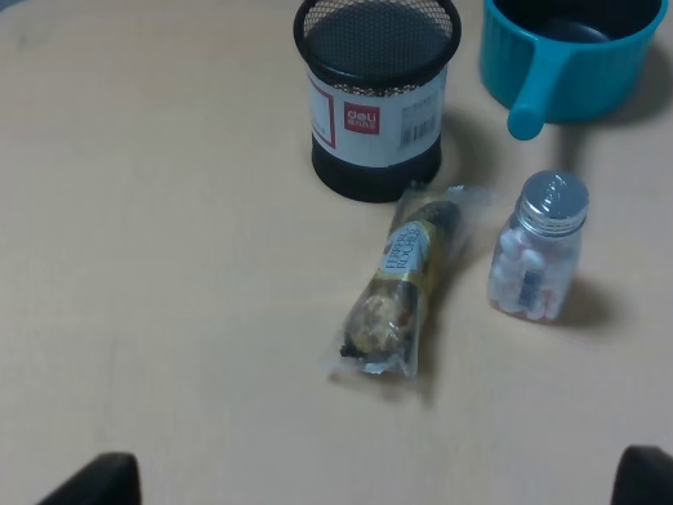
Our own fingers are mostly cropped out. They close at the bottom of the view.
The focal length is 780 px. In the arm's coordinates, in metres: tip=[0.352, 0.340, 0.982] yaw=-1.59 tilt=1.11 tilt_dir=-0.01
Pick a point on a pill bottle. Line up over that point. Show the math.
Pill bottle: pixel (538, 264)
Where the gripper would land: below the picture
Error right in the picture: about 0.088 m
Error up in the picture: about 0.212 m
Picture right, in the arm's axes = (cos(yaw), sin(yaw)) = (cos(-1.59), sin(-1.59)) = (-0.019, -1.000)
Picture up, in the arm's axes = (-sin(yaw), cos(yaw)) = (1.000, -0.019)
Move = error right * picture right + error up * picture up = 0.088 * (-0.019, -1.000) + 0.212 * (1.000, -0.019) = (0.210, -0.092) m
Target = tip + move = (0.352, 0.340) + (0.210, -0.092) = (0.562, 0.248) m
Length of the move = sqrt(0.210^2 + (-0.092)^2) = 0.229 m
Lined up already (within 0.02 m)? 0.229 >= 0.02, so no
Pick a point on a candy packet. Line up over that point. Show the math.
Candy packet: pixel (400, 287)
Where the gripper would land: below the picture
Error right in the picture: about 0.021 m
Error up in the picture: about 0.209 m
Picture right, in the arm's axes = (cos(yaw), sin(yaw)) = (cos(-1.59), sin(-1.59)) = (-0.019, -1.000)
Picture up, in the arm's axes = (-sin(yaw), cos(yaw)) = (1.000, -0.019)
Move = error right * picture right + error up * picture up = 0.021 * (-0.019, -1.000) + 0.209 * (1.000, -0.019) = (0.209, -0.025) m
Target = tip + move = (0.352, 0.340) + (0.209, -0.025) = (0.561, 0.315) m
Length of the move = sqrt(0.209^2 + (-0.025)^2) = 0.210 m
Lined up already (within 0.02 m)? 0.210 >= 0.02, so no
